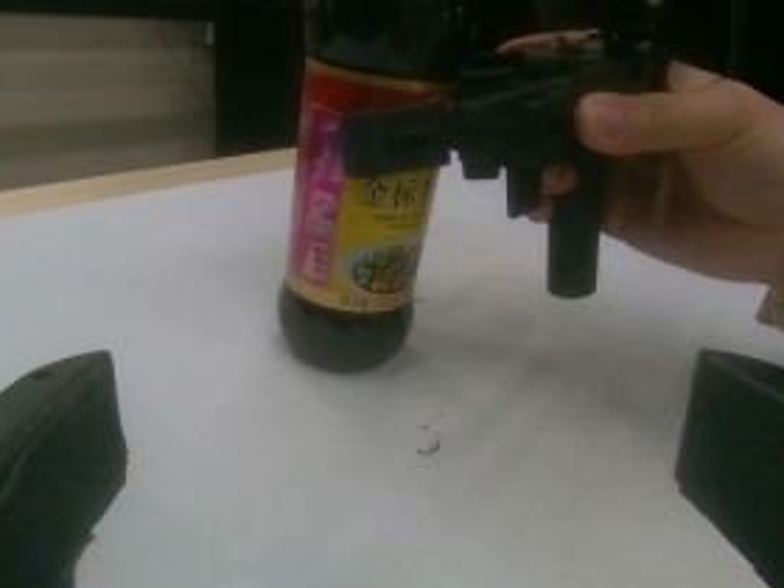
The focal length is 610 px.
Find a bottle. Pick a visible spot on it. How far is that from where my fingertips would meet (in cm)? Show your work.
Where the fingertips would meet: pixel (390, 376), depth ≈ 11.4 cm
Bottle: pixel (385, 46), depth ≈ 21.4 cm
Forward = object depth - fingertip depth = 21.4 - 11.4 = 10.0 cm
Right of the fingertips ≈ 0.7 cm
Down from the fingertips ≈ -11.0 cm
Distance = √(forward² + right² + down²) = √(10.0² + 0.7² + (-11.0)²) = 14.9 cm
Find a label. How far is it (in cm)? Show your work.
Location: (362, 217)
Edges: (298, 183), (429, 198)
Span in pixels = √((429 - 298)² + (198 - 183)²) = 132 px
True span ≈ 5.4 cm
Distance = focal length × true span / span in pixels = 610 × 5.4 / 132 = 25.0 cm
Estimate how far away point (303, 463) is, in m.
0.23
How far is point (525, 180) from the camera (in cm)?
25.2
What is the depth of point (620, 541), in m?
0.22
